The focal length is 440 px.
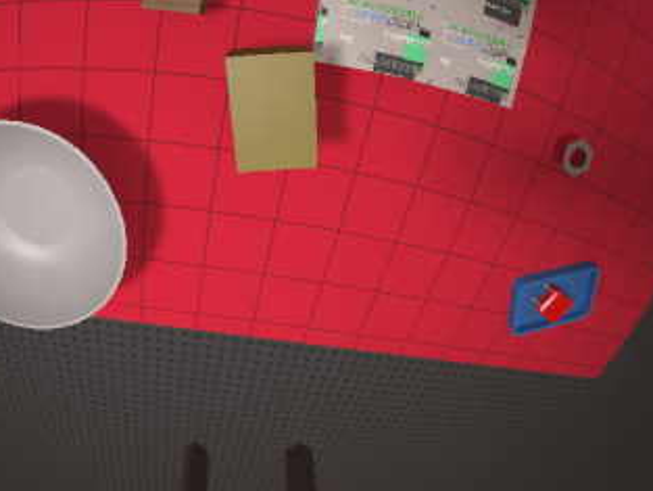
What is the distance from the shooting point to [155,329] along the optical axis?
1248 mm

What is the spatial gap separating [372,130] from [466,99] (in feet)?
0.267

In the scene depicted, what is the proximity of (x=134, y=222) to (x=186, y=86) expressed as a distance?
12.2cm

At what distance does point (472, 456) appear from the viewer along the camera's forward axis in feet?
6.103

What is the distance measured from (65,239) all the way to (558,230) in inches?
18.03

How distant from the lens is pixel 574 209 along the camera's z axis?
1.305ft

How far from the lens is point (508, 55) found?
1.002ft

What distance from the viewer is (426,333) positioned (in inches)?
17.71

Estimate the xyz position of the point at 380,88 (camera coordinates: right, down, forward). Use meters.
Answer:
(0.043, -0.118, 0.321)

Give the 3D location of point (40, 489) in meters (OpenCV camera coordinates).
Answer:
(-1.420, 1.204, 1.647)

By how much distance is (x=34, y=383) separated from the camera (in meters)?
1.288

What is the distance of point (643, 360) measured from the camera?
1.705 metres

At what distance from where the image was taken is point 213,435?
5.045ft

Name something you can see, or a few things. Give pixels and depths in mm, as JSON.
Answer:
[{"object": "plug", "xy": [553, 304], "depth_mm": 431}, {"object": "bowl", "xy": [21, 224], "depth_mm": 318}, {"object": "nut", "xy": [578, 155], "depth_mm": 362}, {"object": "block", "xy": [272, 107], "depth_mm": 254}]
